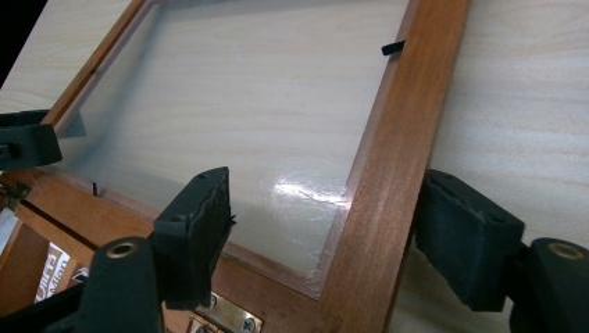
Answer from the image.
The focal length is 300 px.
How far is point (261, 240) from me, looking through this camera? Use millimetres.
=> Roughly 149 mm from the viewpoint.
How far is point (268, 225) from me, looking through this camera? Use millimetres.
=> Roughly 150 mm from the viewpoint.
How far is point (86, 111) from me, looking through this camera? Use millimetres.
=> Roughly 272 mm from the viewpoint.
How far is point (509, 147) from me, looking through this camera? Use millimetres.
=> Roughly 113 mm from the viewpoint.
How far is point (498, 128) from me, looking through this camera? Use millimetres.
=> Roughly 116 mm from the viewpoint.
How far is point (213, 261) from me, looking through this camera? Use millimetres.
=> Roughly 80 mm from the viewpoint.
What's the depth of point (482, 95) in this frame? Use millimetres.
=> Somewhere near 123 mm.
